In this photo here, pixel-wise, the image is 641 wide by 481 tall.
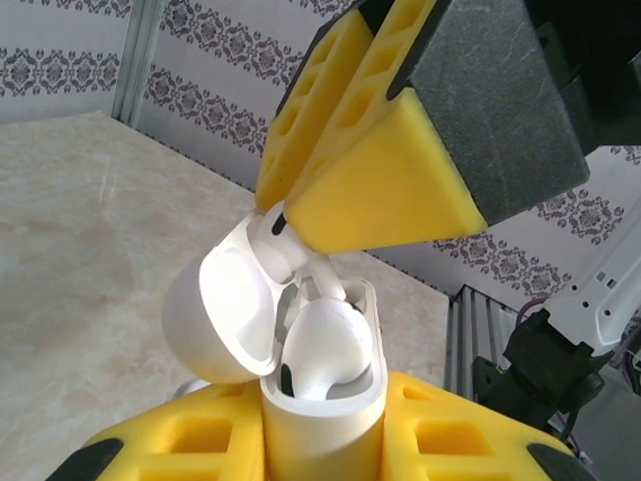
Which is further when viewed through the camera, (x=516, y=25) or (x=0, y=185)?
(x=0, y=185)

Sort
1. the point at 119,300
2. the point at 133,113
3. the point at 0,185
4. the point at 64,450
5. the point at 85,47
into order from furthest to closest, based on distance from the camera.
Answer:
the point at 133,113
the point at 85,47
the point at 0,185
the point at 119,300
the point at 64,450

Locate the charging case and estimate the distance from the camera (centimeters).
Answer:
(318, 416), 6.6 centimeters

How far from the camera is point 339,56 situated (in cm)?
12.2

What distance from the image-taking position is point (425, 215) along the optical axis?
0.299ft

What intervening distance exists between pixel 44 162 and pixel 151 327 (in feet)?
1.07

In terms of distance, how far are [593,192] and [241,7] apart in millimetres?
648

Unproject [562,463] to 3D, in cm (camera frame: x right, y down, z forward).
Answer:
(3.3, 3.1, 6.1)

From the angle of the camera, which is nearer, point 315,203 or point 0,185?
point 315,203

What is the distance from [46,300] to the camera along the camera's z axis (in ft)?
1.33

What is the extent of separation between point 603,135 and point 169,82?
84.8 centimetres

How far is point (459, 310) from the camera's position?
0.74m

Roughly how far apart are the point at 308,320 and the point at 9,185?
582 mm

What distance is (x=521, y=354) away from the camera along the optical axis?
46.4 centimetres

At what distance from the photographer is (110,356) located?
38.1 cm

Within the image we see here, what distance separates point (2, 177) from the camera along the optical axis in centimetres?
52.9

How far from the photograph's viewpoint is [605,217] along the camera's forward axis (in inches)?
27.29

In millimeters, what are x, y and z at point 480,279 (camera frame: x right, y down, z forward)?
(285, 70, 787)
